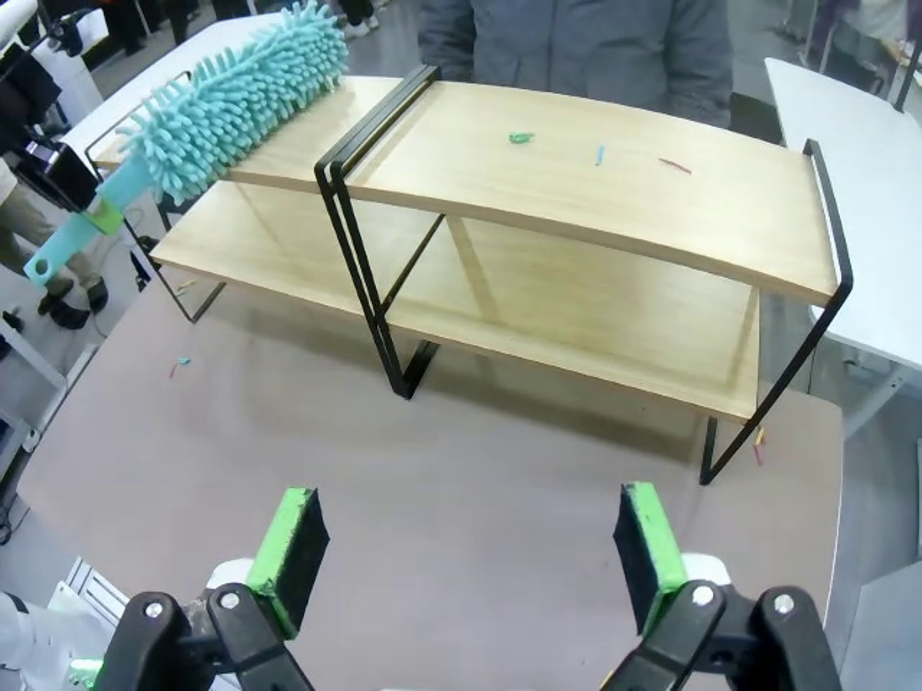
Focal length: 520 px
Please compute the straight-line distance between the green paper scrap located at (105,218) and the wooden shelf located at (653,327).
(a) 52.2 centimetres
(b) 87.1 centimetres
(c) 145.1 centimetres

(a) 52.2 centimetres

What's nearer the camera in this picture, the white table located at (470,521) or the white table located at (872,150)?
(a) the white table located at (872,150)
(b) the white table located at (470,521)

(b) the white table located at (470,521)

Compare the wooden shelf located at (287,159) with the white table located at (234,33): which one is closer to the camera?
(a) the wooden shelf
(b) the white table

(a) the wooden shelf

